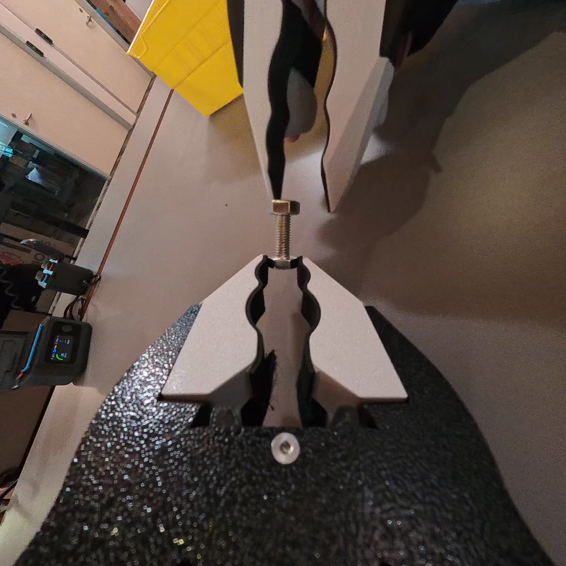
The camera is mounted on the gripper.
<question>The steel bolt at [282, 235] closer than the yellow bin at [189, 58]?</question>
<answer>yes</answer>
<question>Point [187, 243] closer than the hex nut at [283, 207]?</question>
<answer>no</answer>
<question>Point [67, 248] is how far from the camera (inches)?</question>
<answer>~123.3 inches</answer>
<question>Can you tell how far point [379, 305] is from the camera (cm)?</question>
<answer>~12.8 centimetres</answer>
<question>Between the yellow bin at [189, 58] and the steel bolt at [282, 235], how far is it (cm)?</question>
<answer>~28.1 centimetres</answer>
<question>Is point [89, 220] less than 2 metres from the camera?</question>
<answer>no</answer>
